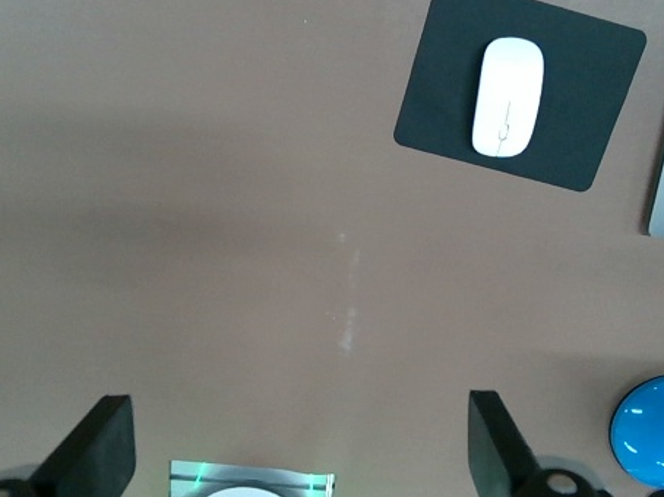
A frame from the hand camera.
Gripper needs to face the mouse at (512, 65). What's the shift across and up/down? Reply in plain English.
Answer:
17 centimeters right and 14 centimeters up to line up with the mouse at (512, 65).
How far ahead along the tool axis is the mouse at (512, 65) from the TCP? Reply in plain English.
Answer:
It's 37 centimeters.
